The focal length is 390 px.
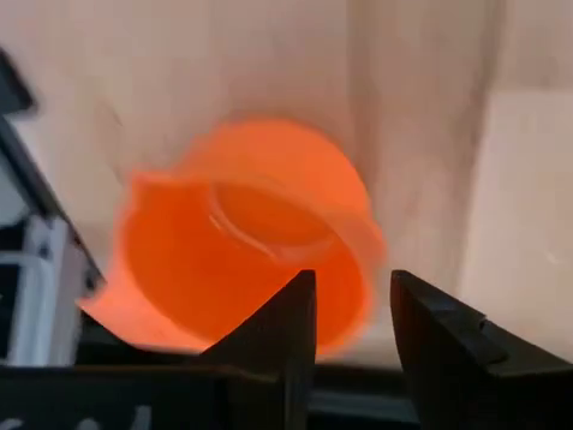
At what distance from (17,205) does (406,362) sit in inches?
8.17

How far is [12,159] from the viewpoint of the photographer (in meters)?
0.190

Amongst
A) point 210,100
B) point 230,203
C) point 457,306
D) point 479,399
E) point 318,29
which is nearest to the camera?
point 479,399

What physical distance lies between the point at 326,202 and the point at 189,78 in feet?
0.243

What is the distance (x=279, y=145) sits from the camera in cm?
12.6

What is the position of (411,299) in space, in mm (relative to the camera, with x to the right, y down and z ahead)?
(29, 20, 88)

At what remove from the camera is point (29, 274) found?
21.0 cm

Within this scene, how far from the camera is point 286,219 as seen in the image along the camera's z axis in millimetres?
166

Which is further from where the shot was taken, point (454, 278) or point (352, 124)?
point (454, 278)

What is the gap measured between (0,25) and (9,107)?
0.099 feet

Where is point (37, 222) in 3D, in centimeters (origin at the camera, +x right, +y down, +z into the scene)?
(-12.7, 0.4, 21.0)

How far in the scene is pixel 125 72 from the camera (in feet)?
0.489

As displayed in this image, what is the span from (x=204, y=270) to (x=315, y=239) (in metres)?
0.048

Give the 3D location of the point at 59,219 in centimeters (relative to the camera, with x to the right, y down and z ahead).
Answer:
(-11.5, 0.2, 20.8)

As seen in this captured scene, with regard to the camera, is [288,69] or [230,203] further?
[230,203]

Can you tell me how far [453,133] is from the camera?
132mm

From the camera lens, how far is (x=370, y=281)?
12.1 centimetres

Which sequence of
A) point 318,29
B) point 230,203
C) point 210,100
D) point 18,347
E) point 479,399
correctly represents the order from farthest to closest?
1. point 18,347
2. point 230,203
3. point 210,100
4. point 318,29
5. point 479,399

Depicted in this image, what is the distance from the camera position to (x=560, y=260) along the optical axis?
15.3 centimetres

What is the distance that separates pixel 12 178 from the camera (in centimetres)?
19.8

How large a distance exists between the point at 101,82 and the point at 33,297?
0.122 metres

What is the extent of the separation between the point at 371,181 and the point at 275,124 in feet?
0.142

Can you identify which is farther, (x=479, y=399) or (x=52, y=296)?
(x=52, y=296)
